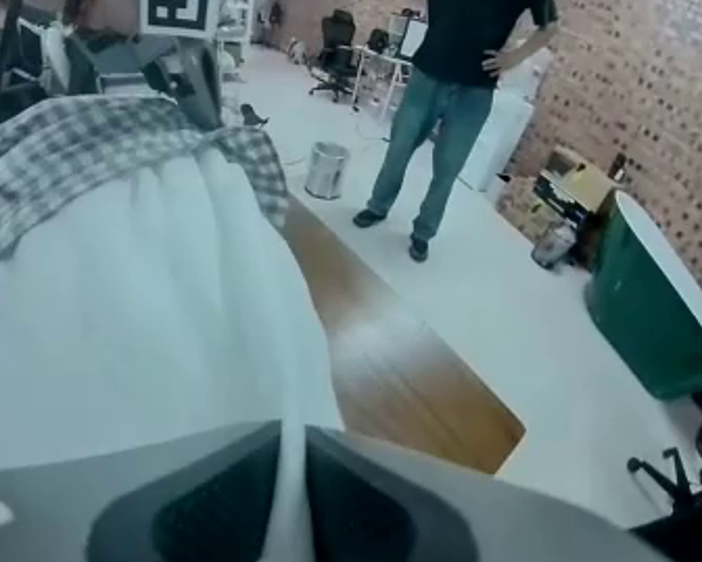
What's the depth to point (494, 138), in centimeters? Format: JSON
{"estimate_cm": 259.3}
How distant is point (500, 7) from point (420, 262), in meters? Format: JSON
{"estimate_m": 1.374}
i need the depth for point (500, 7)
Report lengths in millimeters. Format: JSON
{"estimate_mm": 1029}
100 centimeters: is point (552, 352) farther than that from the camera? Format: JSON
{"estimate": true}
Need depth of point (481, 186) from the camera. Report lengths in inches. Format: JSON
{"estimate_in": 113.2}
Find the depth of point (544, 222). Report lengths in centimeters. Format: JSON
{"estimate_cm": 239.9}
